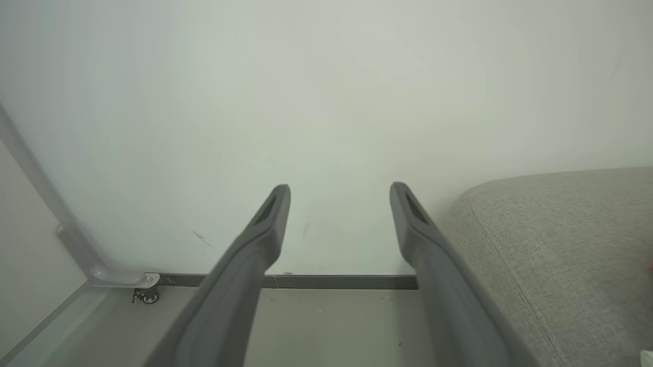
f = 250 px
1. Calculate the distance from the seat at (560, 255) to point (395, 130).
Approx. 0.264 m.
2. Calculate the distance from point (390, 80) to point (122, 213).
Approx. 0.663 m.
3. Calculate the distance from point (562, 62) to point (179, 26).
Approx. 0.554 m.
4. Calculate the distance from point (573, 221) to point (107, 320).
Approx. 0.964 m.
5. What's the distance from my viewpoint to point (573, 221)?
Approx. 0.257 m.
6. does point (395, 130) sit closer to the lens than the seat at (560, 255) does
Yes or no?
No.
